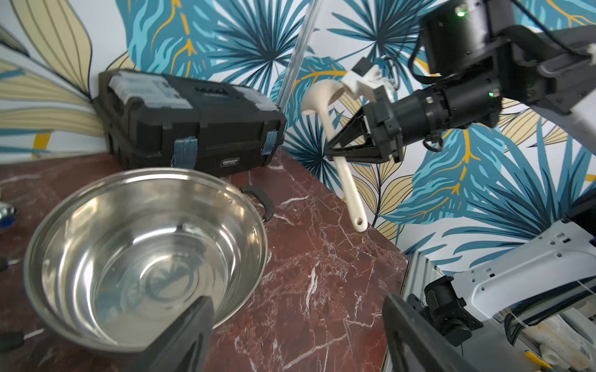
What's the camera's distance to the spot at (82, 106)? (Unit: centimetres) 43.3 cm
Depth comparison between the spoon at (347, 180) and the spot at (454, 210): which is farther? the spot at (454, 210)
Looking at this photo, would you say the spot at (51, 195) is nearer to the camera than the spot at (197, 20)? yes
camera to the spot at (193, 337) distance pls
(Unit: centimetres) 7.8 cm
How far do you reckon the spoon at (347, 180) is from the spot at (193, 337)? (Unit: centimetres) 24.3 cm
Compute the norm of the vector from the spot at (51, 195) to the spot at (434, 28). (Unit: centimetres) 61.0 cm
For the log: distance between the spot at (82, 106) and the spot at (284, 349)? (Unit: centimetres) 59.5 cm
